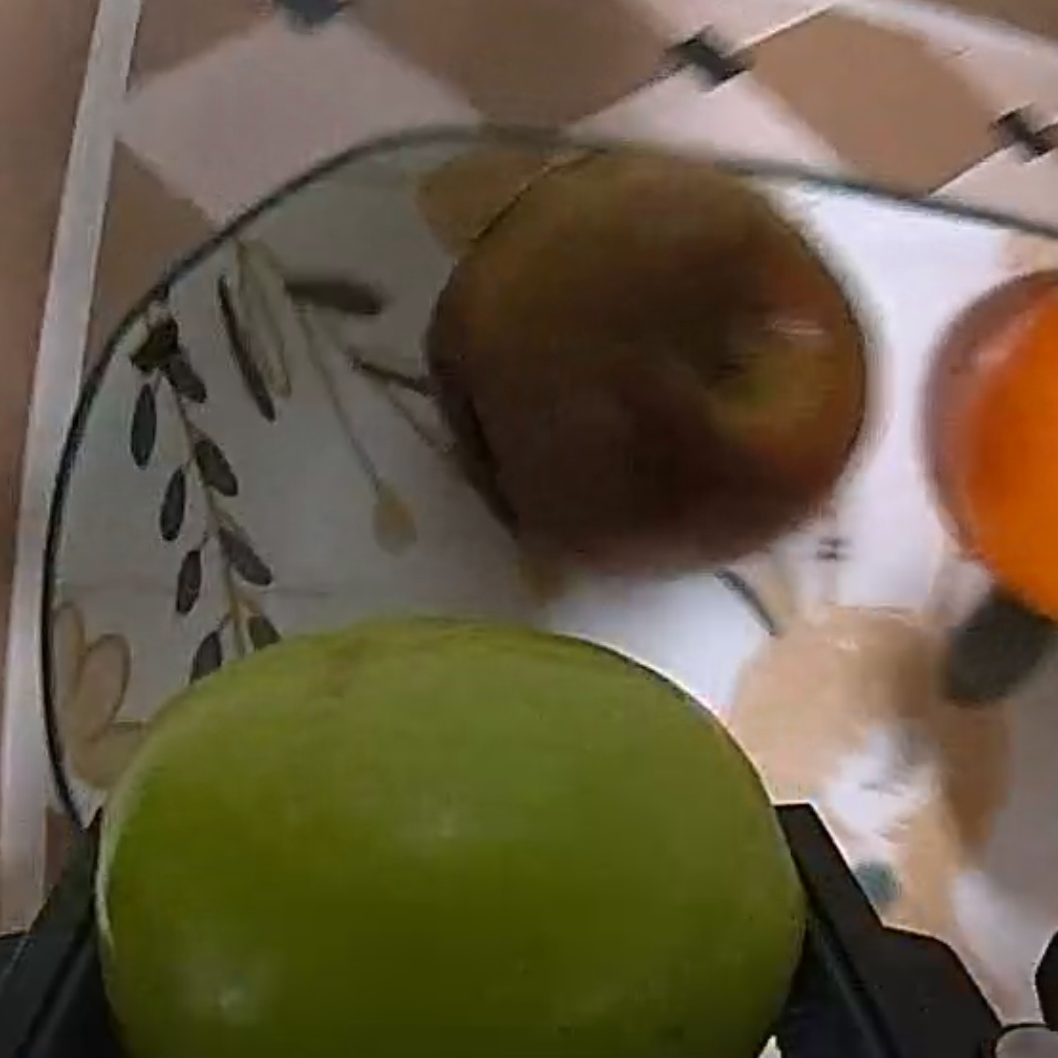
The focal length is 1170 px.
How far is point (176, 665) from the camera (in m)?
0.178
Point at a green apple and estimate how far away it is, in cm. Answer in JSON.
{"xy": [444, 906], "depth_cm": 8.2}
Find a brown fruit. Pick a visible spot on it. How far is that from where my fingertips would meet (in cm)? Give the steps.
Where the fingertips would meet: at (445, 821), depth ≈ 13.1 cm
Brown fruit: at (646, 354), depth ≈ 14.7 cm
Ahead = object depth − fingertip depth = 14.7 − 13.1 = 1.6 cm
Right of the fingertips ≈ 2.6 cm
Down from the fingertips ≈ -5.5 cm
Distance = √(ahead² + right² + down²) = √(1.6² + 2.6² + (-5.5)²) = 6.3 cm
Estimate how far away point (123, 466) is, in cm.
17.3
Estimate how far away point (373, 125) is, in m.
0.214
